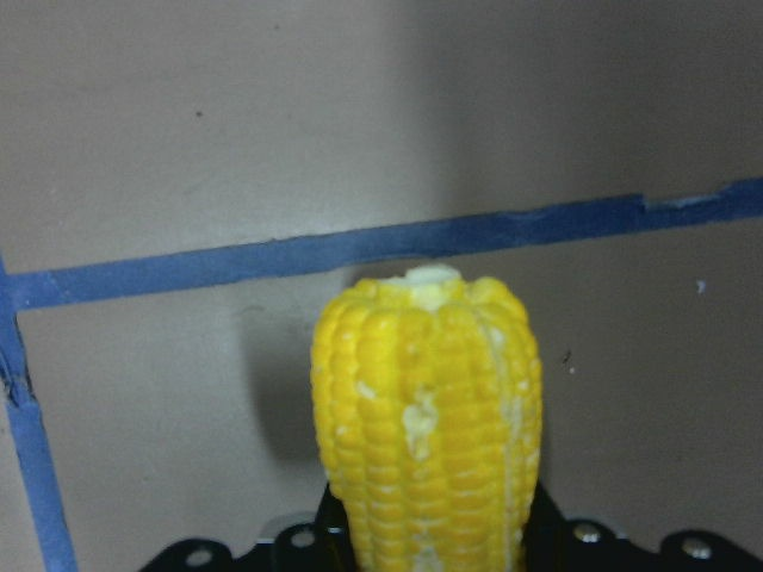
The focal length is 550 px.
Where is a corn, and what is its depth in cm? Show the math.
Location: (425, 374)
Edge pixels: (315, 418), (540, 418)
Size in pixels = 540 − 315 = 225 px
Physical size ≈ 4.5 cm
Depth = focal length × physical size / size in pixels = 550 × 4.5 / 225 = 11.0 cm
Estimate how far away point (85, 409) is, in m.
0.15
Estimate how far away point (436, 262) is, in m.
0.14
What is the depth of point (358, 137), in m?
0.14
